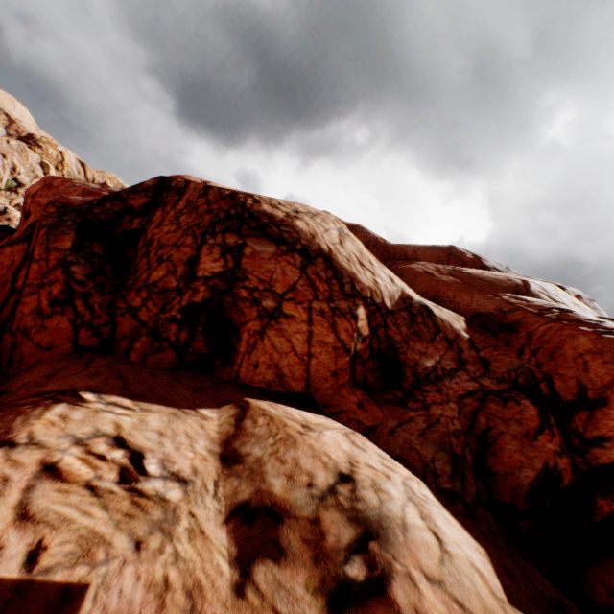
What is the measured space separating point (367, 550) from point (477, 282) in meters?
15.4

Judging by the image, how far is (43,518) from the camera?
344 centimetres

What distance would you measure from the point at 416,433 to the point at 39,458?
27.2 ft

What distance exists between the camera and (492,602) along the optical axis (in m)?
4.16

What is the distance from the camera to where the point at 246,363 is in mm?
8227

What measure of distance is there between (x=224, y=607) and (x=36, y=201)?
56.7 feet

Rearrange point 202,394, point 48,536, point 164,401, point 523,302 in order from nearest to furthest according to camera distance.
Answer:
point 48,536
point 164,401
point 202,394
point 523,302

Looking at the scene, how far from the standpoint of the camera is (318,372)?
862cm

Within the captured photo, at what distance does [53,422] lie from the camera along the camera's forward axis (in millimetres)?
4832

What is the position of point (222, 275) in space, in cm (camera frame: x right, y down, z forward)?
(-230, -85, 832)

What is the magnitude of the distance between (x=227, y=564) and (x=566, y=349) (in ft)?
37.2

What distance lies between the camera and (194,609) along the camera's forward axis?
126 inches

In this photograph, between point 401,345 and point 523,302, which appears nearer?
point 401,345

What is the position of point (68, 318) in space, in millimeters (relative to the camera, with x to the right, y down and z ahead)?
(-6322, 318, 8141)

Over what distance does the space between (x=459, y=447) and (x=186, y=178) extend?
13.1 meters

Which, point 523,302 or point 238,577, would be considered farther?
point 523,302

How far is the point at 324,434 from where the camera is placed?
6203 mm

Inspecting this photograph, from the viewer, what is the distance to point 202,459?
520cm

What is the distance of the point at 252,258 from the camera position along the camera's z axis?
8.59 metres

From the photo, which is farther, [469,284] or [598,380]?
[469,284]

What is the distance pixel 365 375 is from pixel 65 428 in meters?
7.33

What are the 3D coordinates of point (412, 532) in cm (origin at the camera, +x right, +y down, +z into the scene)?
(152, 327, 444)

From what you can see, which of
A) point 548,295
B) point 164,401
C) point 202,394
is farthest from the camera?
point 548,295
